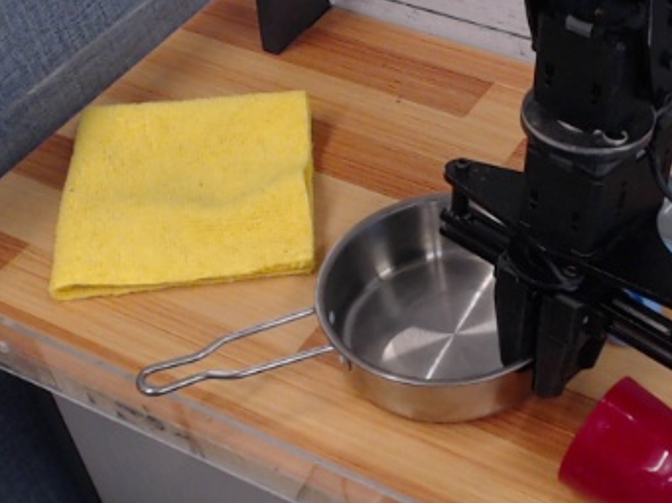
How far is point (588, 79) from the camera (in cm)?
33.9
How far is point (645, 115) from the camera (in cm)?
35.9
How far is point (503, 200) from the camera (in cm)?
39.6
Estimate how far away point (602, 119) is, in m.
0.343
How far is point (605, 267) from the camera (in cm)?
37.4
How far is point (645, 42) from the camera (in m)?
0.325
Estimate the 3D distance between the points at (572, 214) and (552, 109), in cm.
3.4
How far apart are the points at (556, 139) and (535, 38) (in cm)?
3.2
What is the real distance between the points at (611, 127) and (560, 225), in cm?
4.2
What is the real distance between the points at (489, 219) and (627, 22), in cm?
10.7
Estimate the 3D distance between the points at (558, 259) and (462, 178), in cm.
4.9
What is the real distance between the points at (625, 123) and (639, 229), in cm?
4.9
